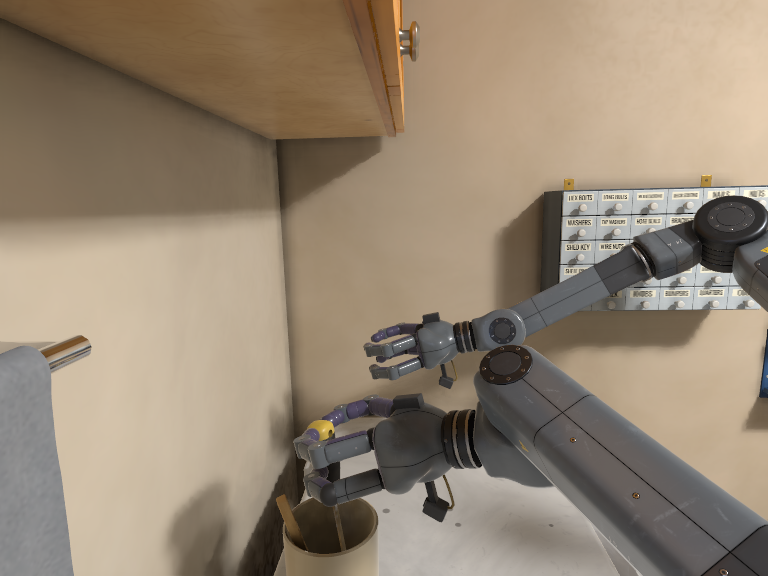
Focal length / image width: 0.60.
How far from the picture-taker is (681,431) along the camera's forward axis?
1261 mm

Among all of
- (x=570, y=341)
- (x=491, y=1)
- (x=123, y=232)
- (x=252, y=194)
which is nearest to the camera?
(x=123, y=232)

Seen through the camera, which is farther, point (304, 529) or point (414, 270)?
point (414, 270)

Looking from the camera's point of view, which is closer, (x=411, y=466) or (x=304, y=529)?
(x=411, y=466)

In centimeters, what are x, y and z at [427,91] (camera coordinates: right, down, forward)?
(10.6, -47.9, 114.1)

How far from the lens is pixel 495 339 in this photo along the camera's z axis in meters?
0.837

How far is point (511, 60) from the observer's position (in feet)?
3.669

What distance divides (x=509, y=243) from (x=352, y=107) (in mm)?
588

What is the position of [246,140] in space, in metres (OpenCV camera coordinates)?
(-0.284, -0.305, 0.968)

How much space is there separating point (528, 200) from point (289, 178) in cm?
60.8

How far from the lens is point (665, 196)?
101.5 cm

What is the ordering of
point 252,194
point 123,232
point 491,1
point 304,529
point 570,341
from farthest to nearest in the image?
point 570,341 → point 491,1 → point 252,194 → point 304,529 → point 123,232

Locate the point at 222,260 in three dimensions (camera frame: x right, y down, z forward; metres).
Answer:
(-0.289, -0.049, 0.837)

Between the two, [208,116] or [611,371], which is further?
[611,371]

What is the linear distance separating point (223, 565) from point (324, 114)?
81.8 cm

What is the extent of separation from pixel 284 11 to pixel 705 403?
4.517 feet

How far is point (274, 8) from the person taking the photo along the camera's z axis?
38.2 cm

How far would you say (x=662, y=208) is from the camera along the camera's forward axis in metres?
1.019

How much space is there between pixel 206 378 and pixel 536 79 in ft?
3.246

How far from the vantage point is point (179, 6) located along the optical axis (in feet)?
1.227

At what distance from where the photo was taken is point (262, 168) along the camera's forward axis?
42.16 inches

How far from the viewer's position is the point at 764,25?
1.075 metres

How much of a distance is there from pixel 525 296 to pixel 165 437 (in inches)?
35.53
